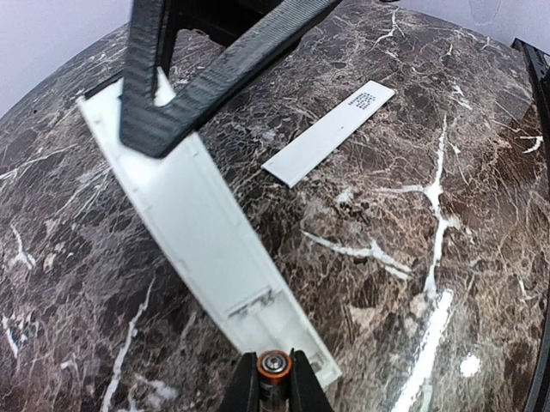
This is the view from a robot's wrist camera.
<question>For this image, is the camera closer to pixel <375, 305> or not, when compared with pixel <397, 208>?</question>
<answer>Yes</answer>
<question>how far away is pixel <423, 81> from pixel <174, 373>
I need it in centimetres. Digits only.</question>
<answer>33.8</answer>
<question>what is distance of pixel <379, 212> to the camera
I need it in centimetres. Digits only.</question>
<answer>18.3</answer>
<question>what is distance between pixel <264, 195> and pixel <379, 212>
I need it in centimetres. Digits only.</question>
<answer>7.8</answer>
<question>Along the viewing direction, how far away is pixel <423, 81>? I need it in centimetres. Digits only.</question>
<answer>26.6</answer>
